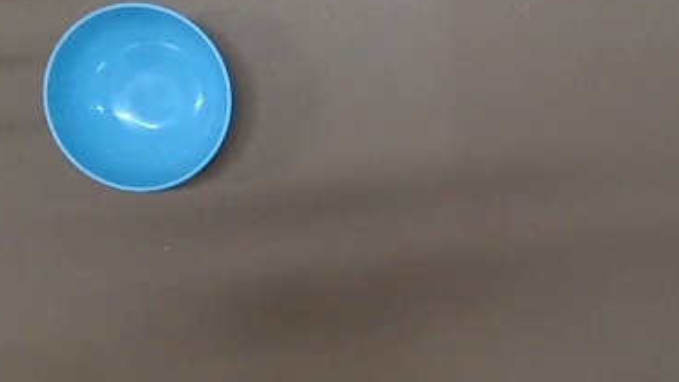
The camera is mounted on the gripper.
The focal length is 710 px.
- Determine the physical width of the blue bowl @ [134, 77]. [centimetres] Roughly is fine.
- 13 centimetres
